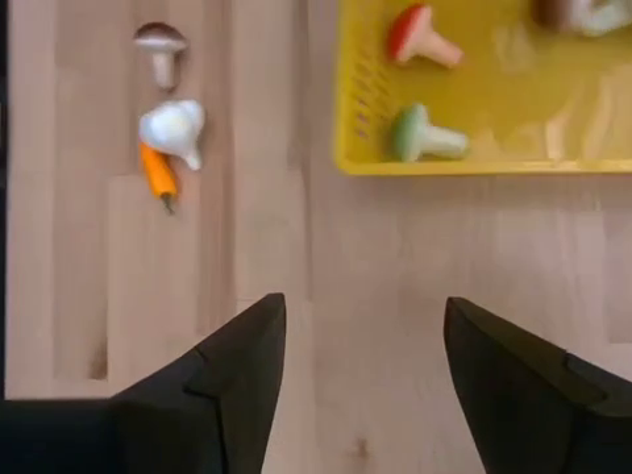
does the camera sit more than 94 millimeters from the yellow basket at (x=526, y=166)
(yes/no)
yes
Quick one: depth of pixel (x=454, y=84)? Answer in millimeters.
Roughly 210 millimeters.
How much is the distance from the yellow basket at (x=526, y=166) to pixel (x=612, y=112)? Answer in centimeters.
About 7.7 centimeters apart.
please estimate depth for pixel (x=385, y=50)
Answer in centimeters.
20.8 centimeters.
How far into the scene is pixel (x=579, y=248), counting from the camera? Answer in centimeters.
About 19.1 centimeters from the camera.
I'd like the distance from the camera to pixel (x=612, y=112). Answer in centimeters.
About 18.6 centimeters.
